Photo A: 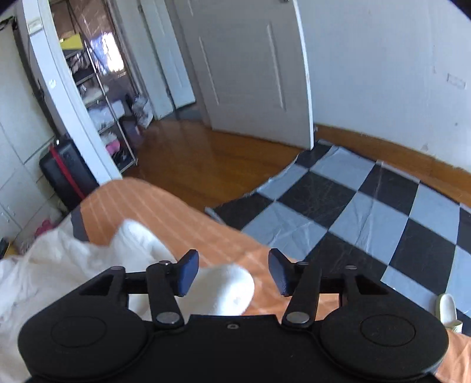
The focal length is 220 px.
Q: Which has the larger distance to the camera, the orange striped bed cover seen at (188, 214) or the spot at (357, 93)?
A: The spot at (357, 93) is farther.
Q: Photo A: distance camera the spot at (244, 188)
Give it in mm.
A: 1047mm.
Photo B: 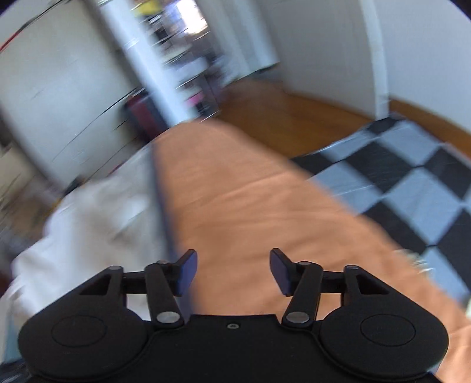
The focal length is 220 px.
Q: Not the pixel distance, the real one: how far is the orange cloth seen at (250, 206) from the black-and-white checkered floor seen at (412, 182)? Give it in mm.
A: roughly 761mm
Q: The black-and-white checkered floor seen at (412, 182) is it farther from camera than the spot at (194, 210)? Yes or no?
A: yes
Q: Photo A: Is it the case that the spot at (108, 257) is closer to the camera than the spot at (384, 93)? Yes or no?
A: yes
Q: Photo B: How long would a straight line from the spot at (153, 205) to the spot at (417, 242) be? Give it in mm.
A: That's roughly 752mm.
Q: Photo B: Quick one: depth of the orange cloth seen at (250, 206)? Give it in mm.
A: Roughly 290mm.
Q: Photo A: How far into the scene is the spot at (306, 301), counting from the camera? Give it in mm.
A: It's roughly 66mm from the lens.
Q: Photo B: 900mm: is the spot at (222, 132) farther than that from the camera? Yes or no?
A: no
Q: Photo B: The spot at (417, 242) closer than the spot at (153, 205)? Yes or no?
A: no
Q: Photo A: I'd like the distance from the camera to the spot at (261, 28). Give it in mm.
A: The depth is 807mm.
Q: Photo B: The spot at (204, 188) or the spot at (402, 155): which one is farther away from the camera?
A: the spot at (402, 155)
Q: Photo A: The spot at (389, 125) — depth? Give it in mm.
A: I'd say 819mm.
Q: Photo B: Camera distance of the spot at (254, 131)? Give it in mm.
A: It's about 1277mm away.
